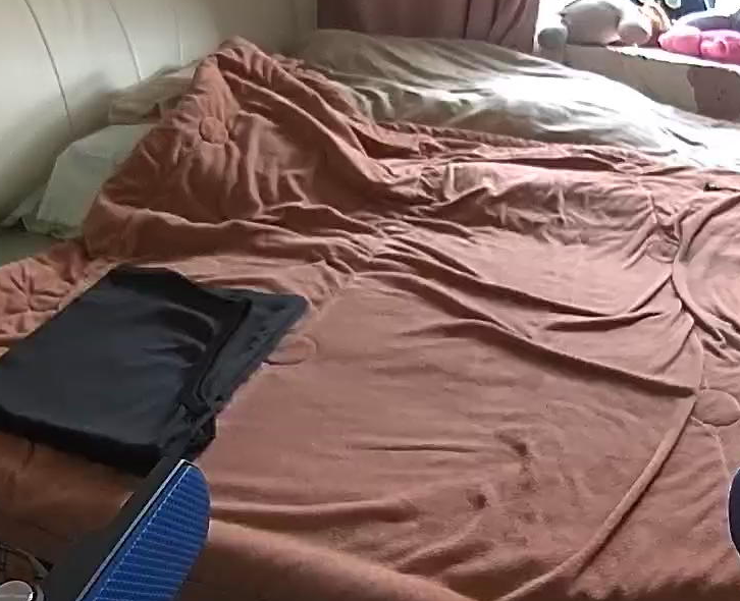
How much farther off is the spot at (516, 4) than the spot at (374, 477)?
Answer: 119.0 centimeters
Could you estimate how far the spot at (206, 12) is from the camera?
Answer: 128.0 centimeters
Distance from camera to the spot at (477, 114) minus distance to the spot at (187, 361): what is it?
Answer: 66.8 centimeters
distance camera the spot at (213, 308)
Answer: 62.1 centimeters
Looking at this photo, what's the depth of the spot at (104, 505)?
Answer: 37.3 centimeters
Measure the spot at (104, 505) to the spot at (213, 308), straight line.
Answer: 28.0 centimeters
Can you measure the spot at (516, 4) to the spot at (206, 12)?
Answer: 87.6 centimeters
